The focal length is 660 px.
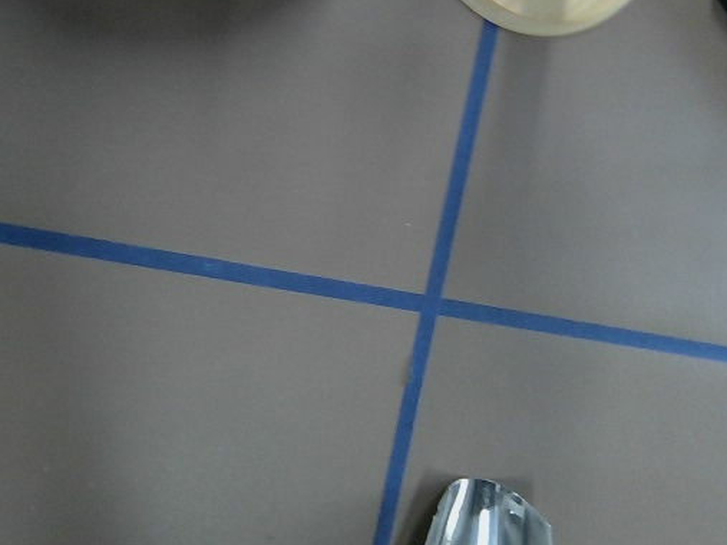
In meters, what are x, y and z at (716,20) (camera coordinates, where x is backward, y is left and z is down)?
(-0.375, -0.200, -0.143)

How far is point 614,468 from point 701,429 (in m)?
0.061

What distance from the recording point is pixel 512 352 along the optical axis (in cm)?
36.9

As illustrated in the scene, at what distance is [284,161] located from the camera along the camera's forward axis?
0.337m

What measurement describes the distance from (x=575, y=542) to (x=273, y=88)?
303 millimetres

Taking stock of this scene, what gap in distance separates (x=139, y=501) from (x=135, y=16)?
24.3cm

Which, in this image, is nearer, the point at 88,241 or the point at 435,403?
the point at 88,241

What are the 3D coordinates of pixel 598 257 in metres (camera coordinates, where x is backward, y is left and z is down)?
(-0.374, -0.131, -0.009)

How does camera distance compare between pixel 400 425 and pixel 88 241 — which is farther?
pixel 400 425

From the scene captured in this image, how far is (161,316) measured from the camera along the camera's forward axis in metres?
0.333

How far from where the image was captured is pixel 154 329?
33.2 centimetres

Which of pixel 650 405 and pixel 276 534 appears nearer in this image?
pixel 276 534

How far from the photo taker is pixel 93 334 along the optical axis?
32.7 centimetres

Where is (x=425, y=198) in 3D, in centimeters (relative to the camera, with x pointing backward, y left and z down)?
(-35.2, -3.3, -3.9)

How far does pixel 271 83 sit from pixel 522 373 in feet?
0.676

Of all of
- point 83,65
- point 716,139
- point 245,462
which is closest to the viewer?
point 83,65

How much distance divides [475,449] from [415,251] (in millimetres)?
114

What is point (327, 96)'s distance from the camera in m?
0.338

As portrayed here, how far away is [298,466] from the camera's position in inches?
13.95

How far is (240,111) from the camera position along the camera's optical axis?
33.0cm

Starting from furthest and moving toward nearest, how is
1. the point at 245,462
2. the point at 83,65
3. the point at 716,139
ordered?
the point at 716,139 → the point at 245,462 → the point at 83,65

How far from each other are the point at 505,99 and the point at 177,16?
0.574ft

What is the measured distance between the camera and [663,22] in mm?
368
